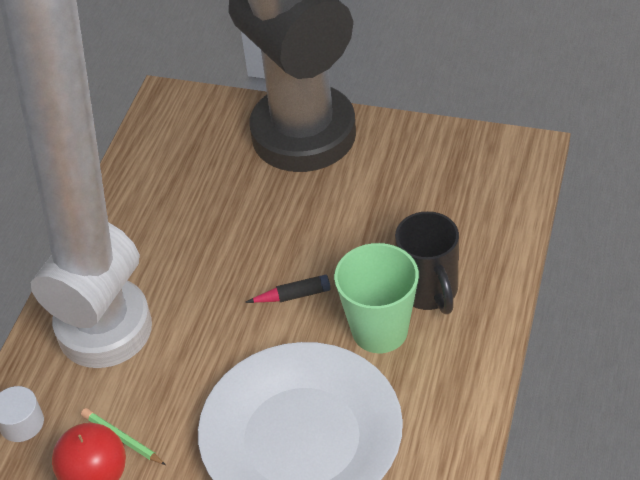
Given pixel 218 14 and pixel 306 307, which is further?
pixel 218 14

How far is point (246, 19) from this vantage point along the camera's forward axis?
4.585 feet

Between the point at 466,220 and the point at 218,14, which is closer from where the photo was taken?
the point at 466,220

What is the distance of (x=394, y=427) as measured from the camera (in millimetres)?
1246

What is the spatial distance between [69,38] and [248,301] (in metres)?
0.445

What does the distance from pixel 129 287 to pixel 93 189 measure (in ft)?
0.736

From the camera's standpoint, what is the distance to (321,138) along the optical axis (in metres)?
1.500

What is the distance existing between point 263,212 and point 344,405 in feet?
0.953

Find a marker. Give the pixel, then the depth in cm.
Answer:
(294, 290), 137.5 cm

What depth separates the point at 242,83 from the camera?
2833mm

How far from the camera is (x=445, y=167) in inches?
59.14

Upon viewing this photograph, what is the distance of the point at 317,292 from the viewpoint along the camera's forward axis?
1.382 meters

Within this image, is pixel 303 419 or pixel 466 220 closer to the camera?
pixel 303 419

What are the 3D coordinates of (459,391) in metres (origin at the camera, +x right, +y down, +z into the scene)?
(0.143, 0.156, 1.294)

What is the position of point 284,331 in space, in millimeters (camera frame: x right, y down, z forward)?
(-38, 99, 1360)

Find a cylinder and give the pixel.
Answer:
[19, 414]

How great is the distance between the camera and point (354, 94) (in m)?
2.782

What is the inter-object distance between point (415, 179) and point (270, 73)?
214 millimetres

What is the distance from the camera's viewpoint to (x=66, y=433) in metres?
1.224
